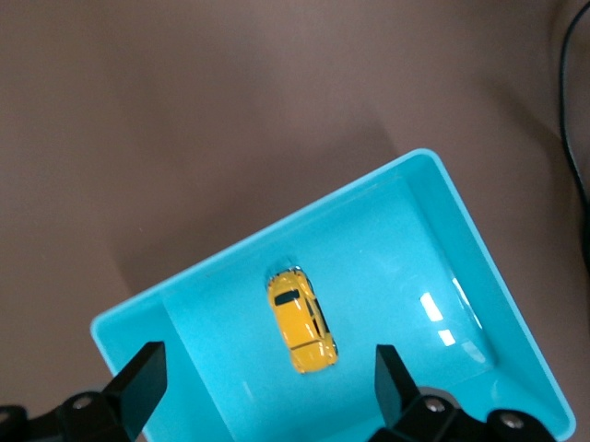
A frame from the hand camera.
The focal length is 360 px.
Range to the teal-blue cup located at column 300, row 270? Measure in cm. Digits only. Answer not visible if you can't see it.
not visible
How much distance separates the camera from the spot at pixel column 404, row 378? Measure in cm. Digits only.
11.9
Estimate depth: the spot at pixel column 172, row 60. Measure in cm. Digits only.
38.1
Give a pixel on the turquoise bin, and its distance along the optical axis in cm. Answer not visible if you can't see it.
column 479, row 267, 27.7 centimeters
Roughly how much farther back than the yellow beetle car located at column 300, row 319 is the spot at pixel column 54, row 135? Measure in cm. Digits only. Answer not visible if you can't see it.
5.7
